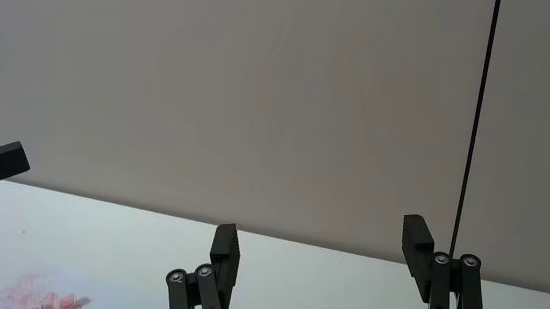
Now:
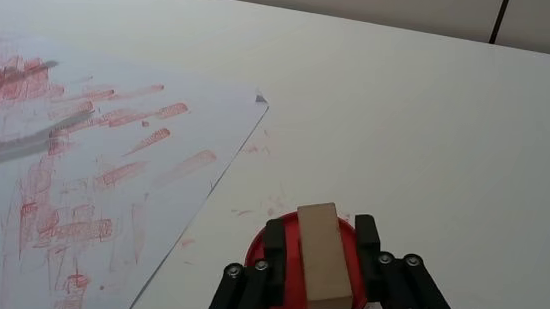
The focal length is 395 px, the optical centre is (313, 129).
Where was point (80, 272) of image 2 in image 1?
out of view
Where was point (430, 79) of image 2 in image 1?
[403, 308]
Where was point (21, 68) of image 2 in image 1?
[57, 306]
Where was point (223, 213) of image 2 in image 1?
out of view
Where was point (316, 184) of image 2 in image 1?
out of view
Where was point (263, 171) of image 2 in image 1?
out of view
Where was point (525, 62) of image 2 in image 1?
hidden
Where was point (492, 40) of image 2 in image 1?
hidden
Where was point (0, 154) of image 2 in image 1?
out of view
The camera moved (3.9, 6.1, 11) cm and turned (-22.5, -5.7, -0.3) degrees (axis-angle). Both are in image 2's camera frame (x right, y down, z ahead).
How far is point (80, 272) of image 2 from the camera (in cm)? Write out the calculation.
In image 1: out of view, so can't triangulate
Depth by eye ≈ 21.1 cm
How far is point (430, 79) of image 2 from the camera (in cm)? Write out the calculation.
In image 1: (403, 308)
Lens distortion: small
Corrected for the turn = (403, 308) rotated by (22.5, 5.7, 0.3) degrees = (435, 145)
Parallax in y = 145 − 79 = 66 px
Pixels from centre = 145 − 129 = 16 px
Depth = (focal length × move down − pixels from centre × move ahead) / parallax = (395 × 6.1 − 16 × 11) / 66 = (2409.5 − 176) / 66 = 2233.5 / 66 = 33.8 cm
